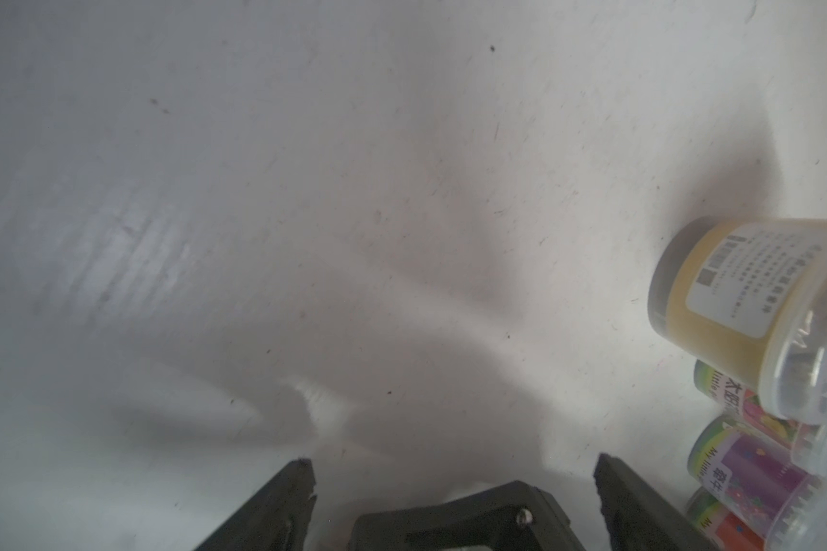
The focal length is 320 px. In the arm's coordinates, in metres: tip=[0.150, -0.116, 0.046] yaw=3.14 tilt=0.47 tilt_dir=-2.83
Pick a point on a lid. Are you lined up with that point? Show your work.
Lid: pixel (815, 381)
Where the gripper would land: (403, 401)
Offset right in the picture ≈ 0.132 m
Offset up in the picture ≈ 0.009 m
Picture right, in the arm's axes = (cos(yaw), sin(yaw)) = (cos(3.14), sin(3.14)) = (-1.000, 0.002)
Picture up, in the arm's axes = (-sin(yaw), cos(yaw)) = (-0.002, -1.000)
Move = offset right * picture right + offset up * picture up = 0.132 * (-1.000, 0.002) + 0.009 * (-0.002, -1.000) = (-0.132, -0.009) m
Goal = tip + move = (0.150, -0.116) + (-0.132, -0.009) = (0.018, -0.125) m
Length of the move = sqrt((-0.132)^2 + (-0.009)^2) = 0.132 m
Lined up (within 0.02 m)? 0.132 >= 0.02, so no
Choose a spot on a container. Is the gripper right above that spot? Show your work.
Container: pixel (761, 296)
Where the gripper would land: (403, 401)
Offset right in the picture ≈ 0.128 m
Offset up in the picture ≈ 0.034 m
Picture right, in the arm's axes = (cos(yaw), sin(yaw)) = (cos(3.14), sin(3.14)) = (-1.000, 0.002)
Picture up, in the arm's axes = (-sin(yaw), cos(yaw)) = (-0.002, -1.000)
Move = offset right * picture right + offset up * picture up = 0.128 * (-1.000, 0.002) + 0.034 * (-0.002, -1.000) = (-0.128, -0.034) m
Goal = tip + move = (0.150, -0.116) + (-0.128, -0.034) = (0.022, -0.150) m
Length of the move = sqrt((-0.128)^2 + (-0.034)^2) = 0.132 m
Lined up (within 0.02 m)? 0.132 >= 0.02, so no
